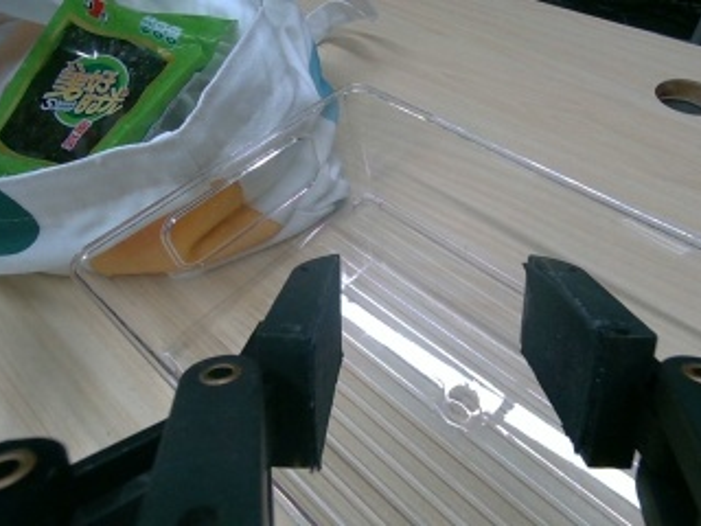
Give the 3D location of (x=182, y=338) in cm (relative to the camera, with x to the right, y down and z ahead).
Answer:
(-8.4, 3.8, 25.0)

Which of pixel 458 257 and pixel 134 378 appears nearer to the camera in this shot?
pixel 134 378

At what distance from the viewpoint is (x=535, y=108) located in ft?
1.13

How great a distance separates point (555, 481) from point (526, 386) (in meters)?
0.04

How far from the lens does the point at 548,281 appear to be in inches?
3.41

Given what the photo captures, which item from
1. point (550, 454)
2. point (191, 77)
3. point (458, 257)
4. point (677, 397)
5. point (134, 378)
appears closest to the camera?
point (677, 397)

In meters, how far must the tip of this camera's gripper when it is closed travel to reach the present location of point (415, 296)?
0.14

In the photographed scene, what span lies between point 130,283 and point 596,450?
0.26 meters

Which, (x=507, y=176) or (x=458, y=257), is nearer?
(x=458, y=257)

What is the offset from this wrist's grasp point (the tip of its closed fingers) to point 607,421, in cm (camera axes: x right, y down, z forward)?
(2.2, 1.9, -3.9)

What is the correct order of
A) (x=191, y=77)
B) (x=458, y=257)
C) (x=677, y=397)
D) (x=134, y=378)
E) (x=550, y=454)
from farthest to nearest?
(x=191, y=77)
(x=458, y=257)
(x=134, y=378)
(x=550, y=454)
(x=677, y=397)

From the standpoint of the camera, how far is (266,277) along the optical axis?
0.27 m

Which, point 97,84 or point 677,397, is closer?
point 677,397

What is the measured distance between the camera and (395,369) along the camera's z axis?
0.741 feet

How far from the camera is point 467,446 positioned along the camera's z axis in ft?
0.65

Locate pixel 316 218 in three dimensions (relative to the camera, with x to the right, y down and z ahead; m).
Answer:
(-0.020, -0.027, 0.288)

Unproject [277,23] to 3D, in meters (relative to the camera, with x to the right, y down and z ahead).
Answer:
(-0.037, -0.123, 0.248)

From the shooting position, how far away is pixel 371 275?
0.26 metres

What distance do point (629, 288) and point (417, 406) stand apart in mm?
131

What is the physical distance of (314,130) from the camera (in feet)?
0.82

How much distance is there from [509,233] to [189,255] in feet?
0.57

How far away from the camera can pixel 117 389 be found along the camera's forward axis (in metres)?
0.24

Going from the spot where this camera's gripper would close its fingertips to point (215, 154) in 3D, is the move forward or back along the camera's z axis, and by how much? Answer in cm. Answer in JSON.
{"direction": "forward", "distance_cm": 9.8}

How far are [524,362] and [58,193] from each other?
0.21 metres

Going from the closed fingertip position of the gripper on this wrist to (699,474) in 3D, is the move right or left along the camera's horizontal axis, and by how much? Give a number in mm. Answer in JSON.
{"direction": "right", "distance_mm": 21}

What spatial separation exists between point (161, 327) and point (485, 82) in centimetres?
29.6

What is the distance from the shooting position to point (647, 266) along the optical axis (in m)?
0.25
